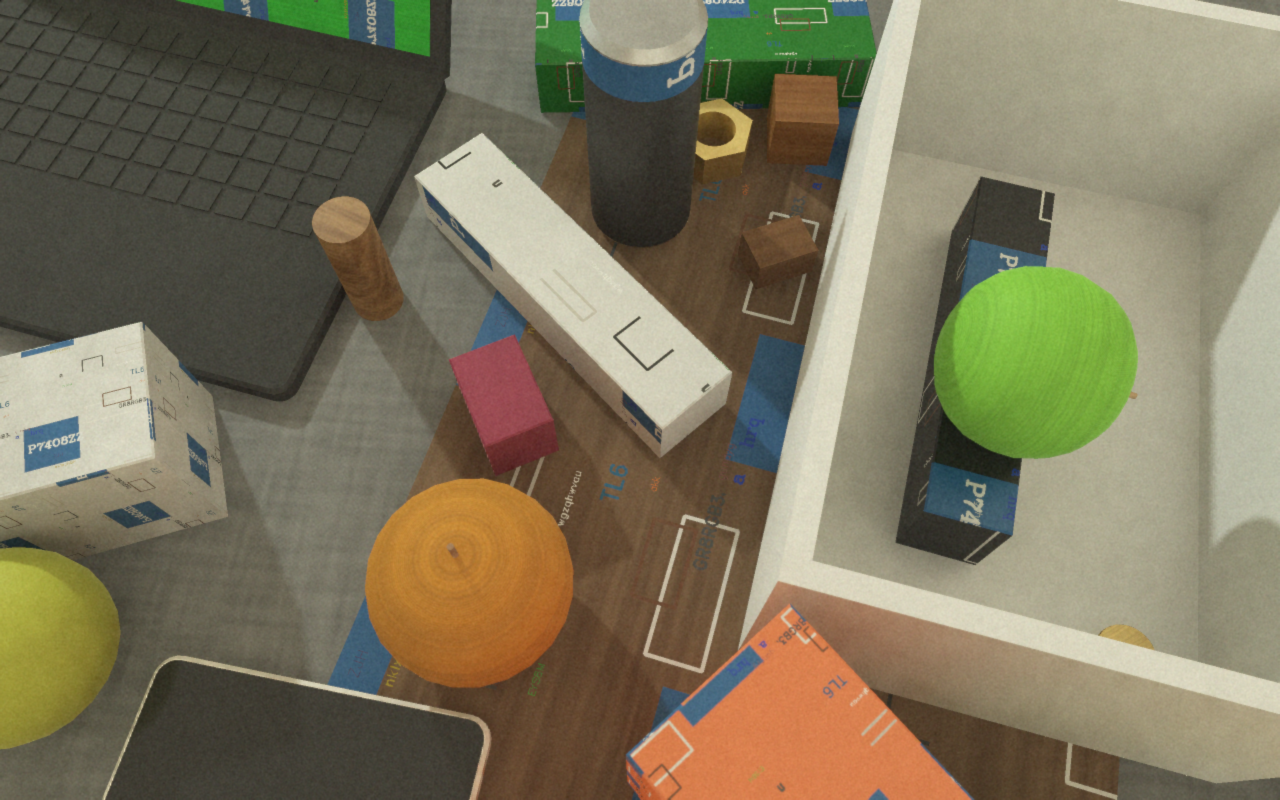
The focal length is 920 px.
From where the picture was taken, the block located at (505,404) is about 404 mm away.
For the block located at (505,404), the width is 32 mm.
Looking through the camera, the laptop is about 491 mm away.
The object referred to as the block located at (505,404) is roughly 56 mm long.
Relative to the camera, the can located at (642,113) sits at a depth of 391 mm.
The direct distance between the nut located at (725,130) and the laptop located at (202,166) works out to 284 mm.
